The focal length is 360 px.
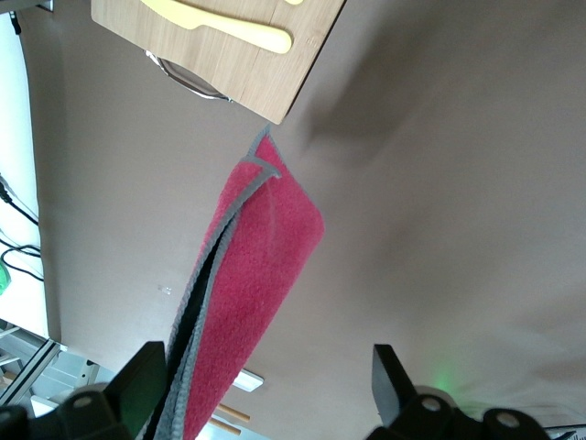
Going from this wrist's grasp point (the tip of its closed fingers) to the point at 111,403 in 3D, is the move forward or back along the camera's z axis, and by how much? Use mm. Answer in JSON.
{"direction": "back", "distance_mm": 52}

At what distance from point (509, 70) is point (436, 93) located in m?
0.067

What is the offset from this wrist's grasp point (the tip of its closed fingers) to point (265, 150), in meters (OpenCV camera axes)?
(-0.008, -0.104, 0.059)

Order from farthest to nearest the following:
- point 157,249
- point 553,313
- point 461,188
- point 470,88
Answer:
point 157,249, point 553,313, point 461,188, point 470,88

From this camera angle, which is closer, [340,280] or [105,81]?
[105,81]

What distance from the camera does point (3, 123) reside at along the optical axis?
54.8 centimetres

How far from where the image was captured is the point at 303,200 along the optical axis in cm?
23.1

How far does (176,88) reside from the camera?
0.435 meters

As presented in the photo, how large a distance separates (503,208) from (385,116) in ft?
0.623

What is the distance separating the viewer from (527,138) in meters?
0.373

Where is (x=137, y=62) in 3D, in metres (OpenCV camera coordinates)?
(-0.190, -0.191, 0.424)

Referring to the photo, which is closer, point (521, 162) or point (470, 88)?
point (470, 88)

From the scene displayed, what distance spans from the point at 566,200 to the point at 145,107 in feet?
1.742

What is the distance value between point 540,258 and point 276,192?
43.2 cm

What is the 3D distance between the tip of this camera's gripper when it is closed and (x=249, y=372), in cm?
85.3

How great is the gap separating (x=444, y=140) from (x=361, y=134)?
9.3 cm

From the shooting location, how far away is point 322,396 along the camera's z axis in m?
0.931

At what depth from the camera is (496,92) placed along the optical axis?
351 millimetres

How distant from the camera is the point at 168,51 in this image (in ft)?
1.294

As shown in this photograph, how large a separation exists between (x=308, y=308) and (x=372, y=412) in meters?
0.456

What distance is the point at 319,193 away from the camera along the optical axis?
48.9cm

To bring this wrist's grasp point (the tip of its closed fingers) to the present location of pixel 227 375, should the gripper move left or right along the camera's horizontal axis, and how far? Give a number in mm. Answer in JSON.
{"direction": "left", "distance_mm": 21}

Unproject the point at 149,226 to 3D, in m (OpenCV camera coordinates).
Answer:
(-0.260, 0.010, 0.631)

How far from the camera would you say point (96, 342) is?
1076 millimetres

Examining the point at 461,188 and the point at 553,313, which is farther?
the point at 553,313

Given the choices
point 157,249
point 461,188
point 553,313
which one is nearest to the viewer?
point 461,188

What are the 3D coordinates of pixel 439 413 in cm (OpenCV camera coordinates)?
(4.1, 5.4, 9.9)
